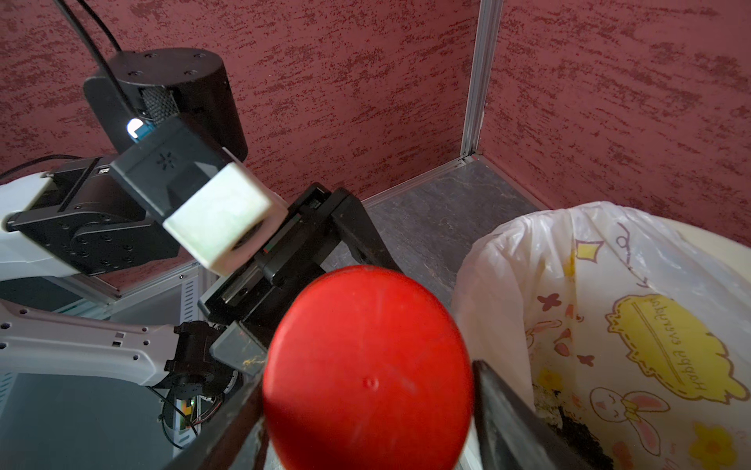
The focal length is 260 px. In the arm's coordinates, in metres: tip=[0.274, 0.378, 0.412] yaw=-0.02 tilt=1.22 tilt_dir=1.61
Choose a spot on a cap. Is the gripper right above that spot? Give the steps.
Cap: pixel (367, 378)
Going straight down, the gripper lands at: (372, 380)
Error right in the image ≈ 0.001 m
Error up in the image ≈ -0.005 m
Image right, in the arm's axes = (cos(yaw), sin(yaw)) = (cos(-0.02), sin(-0.02)) = (1.000, -0.020)
Image up, in the arm's axes = (-sin(yaw), cos(yaw)) = (0.020, 1.000)
Move = error right × image right + error up × image up = 0.001 × (1.000, -0.020) + (-0.005) × (0.020, 1.000) = (0.001, -0.005) m
New position = tip + move = (0.274, 0.378) + (0.001, -0.005) = (0.275, 0.373) m
Length of the move = √(0.001² + (-0.005)²) = 0.005 m
Lined up (within 0.02 m)? 0.005 < 0.02, so yes
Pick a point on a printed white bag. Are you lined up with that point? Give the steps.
Printed white bag: pixel (610, 326)
Going straight down, the gripper lands at: (372, 380)
Error right in the image ≈ 0.208 m
Error up in the image ≈ 0.085 m
Image right, in the arm's axes = (cos(yaw), sin(yaw)) = (cos(-0.02), sin(-0.02)) = (1.000, -0.020)
Image up, in the arm's axes = (-sin(yaw), cos(yaw)) = (0.020, 1.000)
Move = error right × image right + error up × image up = 0.208 × (1.000, -0.020) + 0.085 × (0.020, 1.000) = (0.210, 0.081) m
New position = tip + move = (0.274, 0.378) + (0.210, 0.081) = (0.484, 0.459) m
Length of the move = √(0.210² + 0.081²) = 0.225 m
Lined up (within 0.02 m)? 0.225 ≥ 0.02, so no
